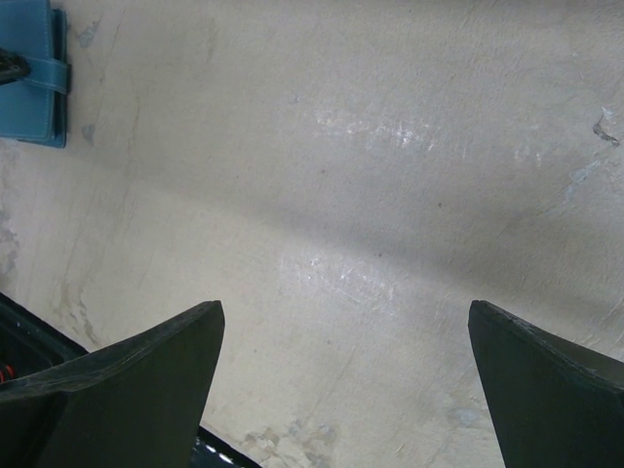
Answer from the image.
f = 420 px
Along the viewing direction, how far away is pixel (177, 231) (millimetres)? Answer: Roughly 301 millimetres.
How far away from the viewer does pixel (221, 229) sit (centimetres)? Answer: Roughly 28.1 centimetres.
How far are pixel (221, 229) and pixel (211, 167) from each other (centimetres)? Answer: Roughly 4.1 centimetres.
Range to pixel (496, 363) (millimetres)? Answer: Roughly 114 millimetres.
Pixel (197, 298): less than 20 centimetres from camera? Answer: No.
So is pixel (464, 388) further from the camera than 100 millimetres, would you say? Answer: Yes.
